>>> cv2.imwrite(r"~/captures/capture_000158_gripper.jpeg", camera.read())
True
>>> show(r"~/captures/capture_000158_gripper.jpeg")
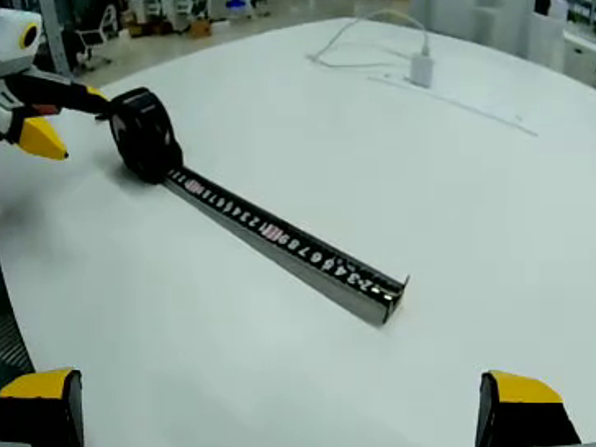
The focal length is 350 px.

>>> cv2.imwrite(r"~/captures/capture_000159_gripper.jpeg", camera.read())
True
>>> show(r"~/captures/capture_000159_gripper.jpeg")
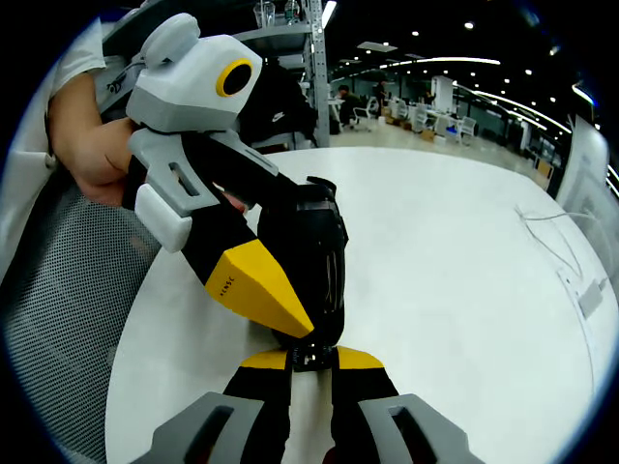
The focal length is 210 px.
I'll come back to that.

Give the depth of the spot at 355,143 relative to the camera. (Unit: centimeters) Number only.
248.6
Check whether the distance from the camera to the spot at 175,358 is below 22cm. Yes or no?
yes
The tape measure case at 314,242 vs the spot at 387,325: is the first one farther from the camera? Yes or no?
no
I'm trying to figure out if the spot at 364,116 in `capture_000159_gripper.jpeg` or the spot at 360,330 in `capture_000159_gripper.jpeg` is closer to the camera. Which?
spot at 360,330 in `capture_000159_gripper.jpeg`
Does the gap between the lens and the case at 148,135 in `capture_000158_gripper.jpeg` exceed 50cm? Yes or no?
no
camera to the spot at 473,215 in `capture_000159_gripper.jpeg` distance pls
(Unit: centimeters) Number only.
23.4
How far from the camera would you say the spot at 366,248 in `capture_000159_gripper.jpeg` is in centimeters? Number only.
19.3
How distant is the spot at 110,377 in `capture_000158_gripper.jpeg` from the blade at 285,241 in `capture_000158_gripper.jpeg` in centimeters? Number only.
15.0
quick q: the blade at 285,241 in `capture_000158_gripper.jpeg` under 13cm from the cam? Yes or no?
no
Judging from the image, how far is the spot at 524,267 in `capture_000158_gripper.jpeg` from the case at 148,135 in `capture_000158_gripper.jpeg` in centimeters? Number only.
34.4
